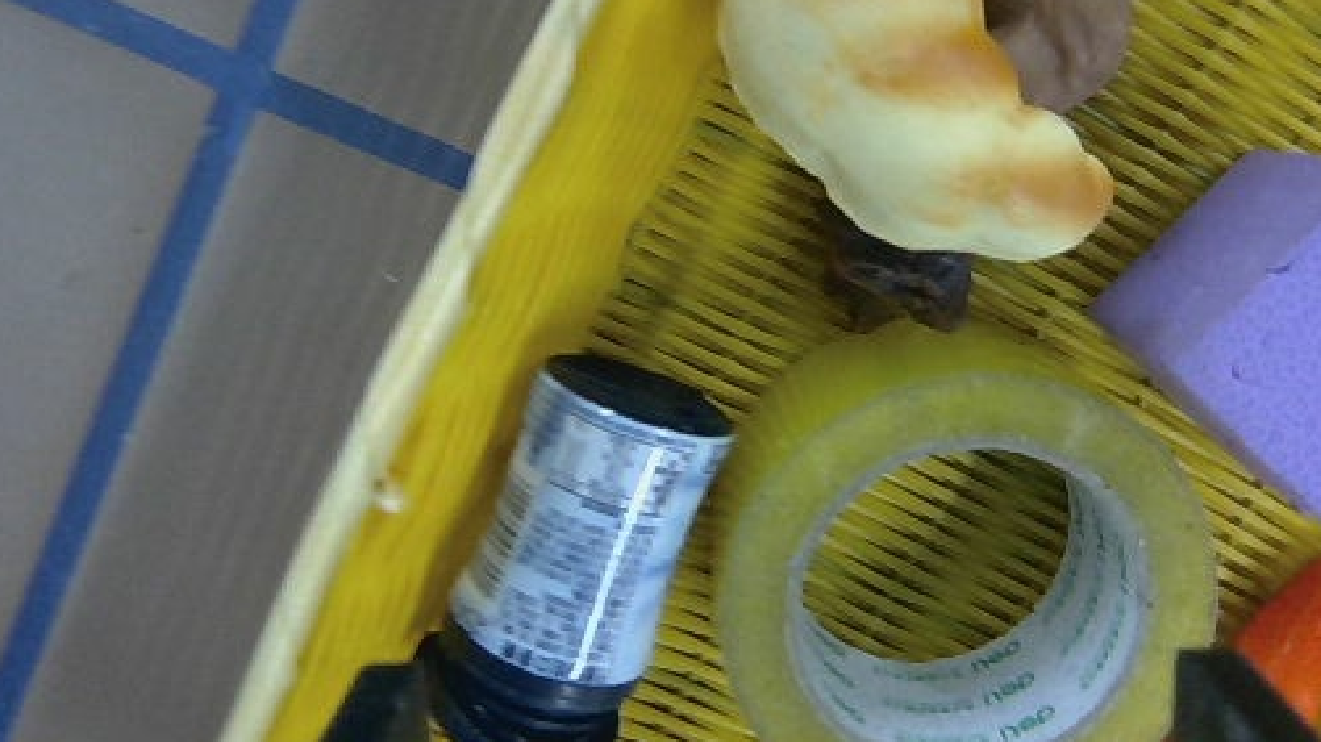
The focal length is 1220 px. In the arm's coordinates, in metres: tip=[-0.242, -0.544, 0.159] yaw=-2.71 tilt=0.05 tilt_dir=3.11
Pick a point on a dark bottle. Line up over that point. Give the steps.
Dark bottle: pixel (582, 553)
Where the gripper would land: (732, 418)
Offset right in the image ≈ -0.034 m
Offset up in the image ≈ -0.024 m
Image right, in the arm's axes = (cos(yaw), sin(yaw)) = (cos(-2.71), sin(-2.71)) = (-0.908, -0.418)
Image up, in the arm's axes = (-sin(yaw), cos(yaw)) = (0.418, -0.908)
Move = offset right × image right + offset up × image up = -0.034 × (-0.908, -0.418) + (-0.024) × (0.418, -0.908) = (0.021, 0.036) m
Target = tip + move = (-0.242, -0.544) + (0.021, 0.036) = (-0.221, -0.508) m
Length of the move = √(0.021² + 0.036²) = 0.042 m
Lined up before the move (within 0.02 m)? 0.042 ≥ 0.02, so no
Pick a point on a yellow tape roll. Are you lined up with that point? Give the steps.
Yellow tape roll: pixel (777, 514)
Where the gripper would land: (732, 418)
Offset right in the image ≈ 0.009 m
Offset up in the image ≈ -0.017 m
Image right, in the arm's axes = (cos(yaw), sin(yaw)) = (cos(-2.71), sin(-2.71)) = (-0.908, -0.418)
Image up, in the arm's axes = (-sin(yaw), cos(yaw)) = (0.418, -0.908)
Move = offset right × image right + offset up × image up = 0.009 × (-0.908, -0.418) + (-0.017) × (0.418, -0.908) = (-0.015, 0.012) m
Target = tip + move = (-0.242, -0.544) + (-0.015, 0.012) = (-0.257, -0.532) m
Length of the move = √((-0.015)² + 0.012²) = 0.019 m
Lined up (within 0.02 m)? 0.019 < 0.02, so yes
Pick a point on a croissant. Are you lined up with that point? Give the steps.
Croissant: pixel (896, 3)
Where the gripper would land: (732, 418)
Offset right in the image ≈ 0.030 m
Offset up in the image ≈ 0.091 m
Image right, in the arm's axes = (cos(yaw), sin(yaw)) = (cos(-2.71), sin(-2.71)) = (-0.908, -0.418)
Image up, in the arm's axes = (-sin(yaw), cos(yaw)) = (0.418, -0.908)
Move = offset right × image right + offset up × image up = 0.030 × (-0.908, -0.418) + 0.091 × (0.418, -0.908) = (0.011, -0.095) m
Target = tip + move = (-0.242, -0.544) + (0.011, -0.095) = (-0.231, -0.639) m
Length of the move = √(0.011² + (-0.095)²) = 0.096 m
Lined up (within 0.02 m)? 0.096 ≥ 0.02, so no
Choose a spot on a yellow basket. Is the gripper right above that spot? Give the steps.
Yellow basket: pixel (564, 109)
Where the gripper would land: (732, 418)
Offset right in the image ≈ -0.034 m
Offset up in the image ≈ 0.073 m
Image right, in the arm's axes = (cos(yaw), sin(yaw)) = (cos(-2.71), sin(-2.71)) = (-0.908, -0.418)
Image up, in the arm's axes = (-sin(yaw), cos(yaw)) = (0.418, -0.908)
Move = offset right × image right + offset up × image up = -0.034 × (-0.908, -0.418) + 0.073 × (0.418, -0.908) = (0.061, -0.052) m
Target = tip + move = (-0.242, -0.544) + (0.061, -0.052) = (-0.181, -0.596) m
Length of the move = √(0.061² + (-0.052)²) = 0.080 m
Lined up (within 0.02 m)? 0.080 ≥ 0.02, so no
